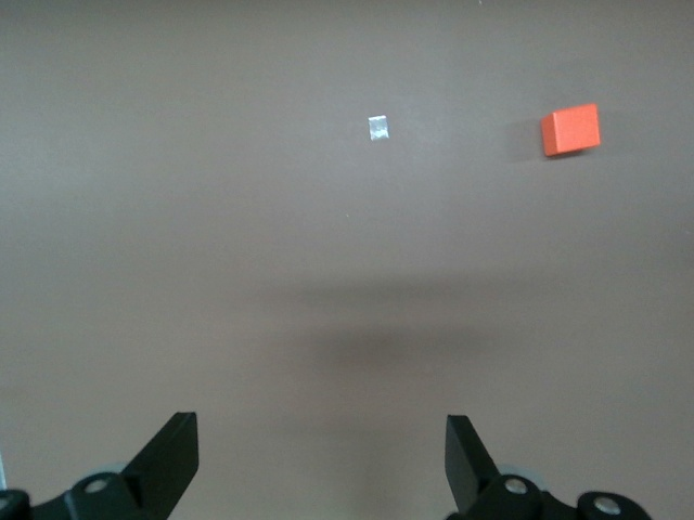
Query: Along the viewing direction, how far away is the surface at (182,295)? (Unit: cm)
Result: 65.0 centimeters.
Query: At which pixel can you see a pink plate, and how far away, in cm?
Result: No pink plate in this image.
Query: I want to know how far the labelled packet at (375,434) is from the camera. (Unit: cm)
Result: Not in view.
Query: At which pixel can you see an orange cube, and how far away, in cm?
Result: (572,129), 49.7 centimeters
Query: As seen in the photo, which lies farther from the camera: the surface at (449,281) or the surface at (59,405)?
Result: The surface at (59,405).
